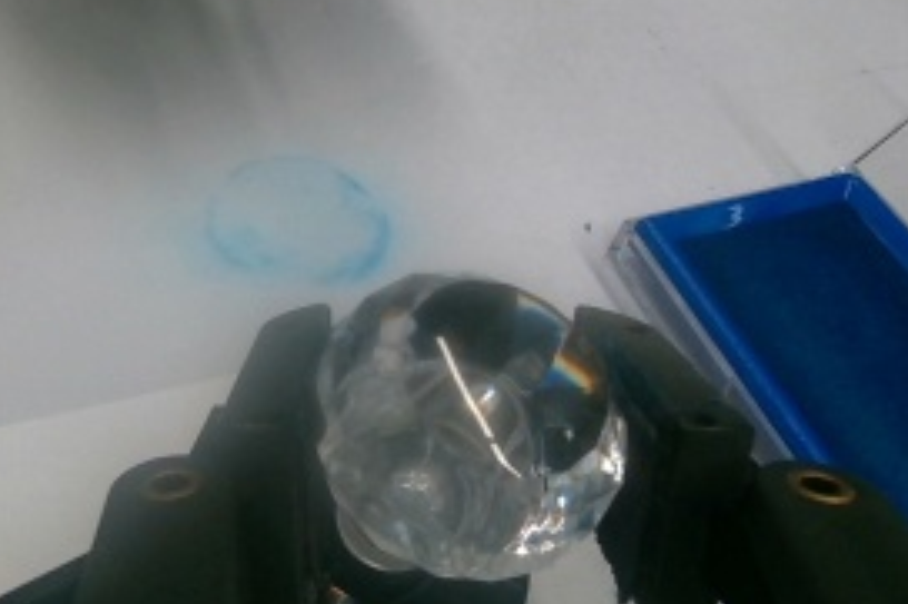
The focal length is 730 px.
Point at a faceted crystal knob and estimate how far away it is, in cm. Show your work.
Pixel: (475, 425)
Edge pixels: (325, 427), (622, 427)
Size in the image = 622 − 325 = 297 px
Actual size ≈ 3.4 cm
Depth = focal length × actual size / size in the image = 730 × 3.4 / 297 = 8.4 cm
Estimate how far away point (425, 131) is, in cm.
22.1
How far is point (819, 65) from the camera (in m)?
0.279
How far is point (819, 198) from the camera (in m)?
0.212
